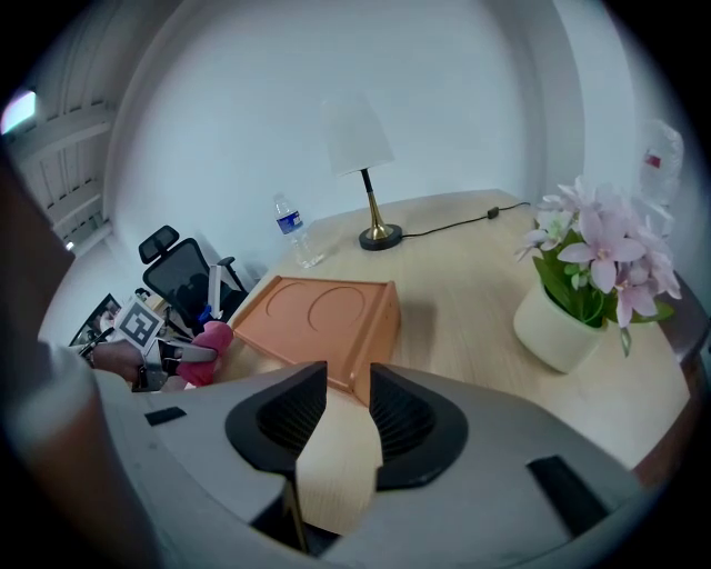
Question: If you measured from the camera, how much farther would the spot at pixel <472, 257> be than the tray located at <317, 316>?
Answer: ~97 millimeters.

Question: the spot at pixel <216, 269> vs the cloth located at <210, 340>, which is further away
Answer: The spot at pixel <216, 269>.

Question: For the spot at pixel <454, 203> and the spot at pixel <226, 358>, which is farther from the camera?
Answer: The spot at pixel <454, 203>.

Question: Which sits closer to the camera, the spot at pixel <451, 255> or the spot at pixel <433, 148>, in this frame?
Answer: The spot at pixel <451, 255>.

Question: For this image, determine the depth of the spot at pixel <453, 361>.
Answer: ~186 millimeters.

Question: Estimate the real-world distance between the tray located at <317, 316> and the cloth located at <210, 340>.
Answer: ~248 millimeters.

